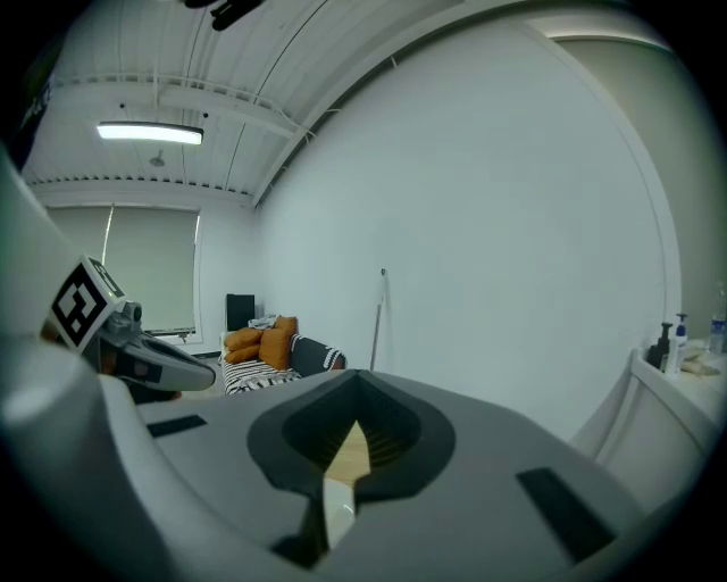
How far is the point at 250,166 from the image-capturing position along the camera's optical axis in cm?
189.4

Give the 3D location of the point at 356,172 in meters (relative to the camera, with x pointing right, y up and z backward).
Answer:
(-0.044, 0.733, -0.970)

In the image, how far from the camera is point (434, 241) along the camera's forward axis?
0.657 meters

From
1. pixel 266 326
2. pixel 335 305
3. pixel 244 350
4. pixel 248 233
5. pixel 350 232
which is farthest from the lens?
pixel 248 233

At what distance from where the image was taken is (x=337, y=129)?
1.119m

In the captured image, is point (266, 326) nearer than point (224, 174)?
Yes

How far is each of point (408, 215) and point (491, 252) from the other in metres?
0.389

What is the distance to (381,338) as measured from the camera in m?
0.854

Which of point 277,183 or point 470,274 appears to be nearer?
point 470,274

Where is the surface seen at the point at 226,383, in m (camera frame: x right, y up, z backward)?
(-1.044, -0.735, -1.007)

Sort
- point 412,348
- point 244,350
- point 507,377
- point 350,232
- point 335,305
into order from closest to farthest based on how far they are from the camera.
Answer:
1. point 507,377
2. point 412,348
3. point 350,232
4. point 335,305
5. point 244,350

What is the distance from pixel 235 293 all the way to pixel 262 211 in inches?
55.63

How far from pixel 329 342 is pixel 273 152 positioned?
2.401 meters

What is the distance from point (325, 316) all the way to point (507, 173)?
1254 millimetres

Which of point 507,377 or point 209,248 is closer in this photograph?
point 507,377

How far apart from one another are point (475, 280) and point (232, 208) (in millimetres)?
3512

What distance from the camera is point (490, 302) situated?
51.7 centimetres

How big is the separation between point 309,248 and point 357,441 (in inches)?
51.51

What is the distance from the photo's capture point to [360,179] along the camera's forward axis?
3.093 feet

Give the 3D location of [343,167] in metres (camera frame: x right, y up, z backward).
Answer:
(-0.136, 0.842, -1.058)

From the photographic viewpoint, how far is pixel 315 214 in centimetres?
129.3

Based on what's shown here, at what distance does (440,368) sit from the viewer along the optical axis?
2.094ft

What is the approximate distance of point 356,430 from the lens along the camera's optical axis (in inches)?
13.44
